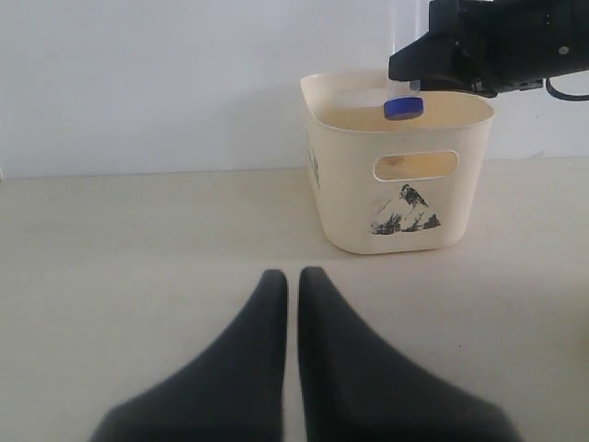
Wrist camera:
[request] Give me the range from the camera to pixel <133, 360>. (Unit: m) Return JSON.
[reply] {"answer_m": 0.381}
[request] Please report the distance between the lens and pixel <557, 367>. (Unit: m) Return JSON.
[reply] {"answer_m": 0.350}
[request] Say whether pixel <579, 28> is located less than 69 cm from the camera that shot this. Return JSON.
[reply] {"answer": true}
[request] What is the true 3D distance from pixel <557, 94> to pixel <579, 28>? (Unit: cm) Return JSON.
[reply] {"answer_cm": 40.4}
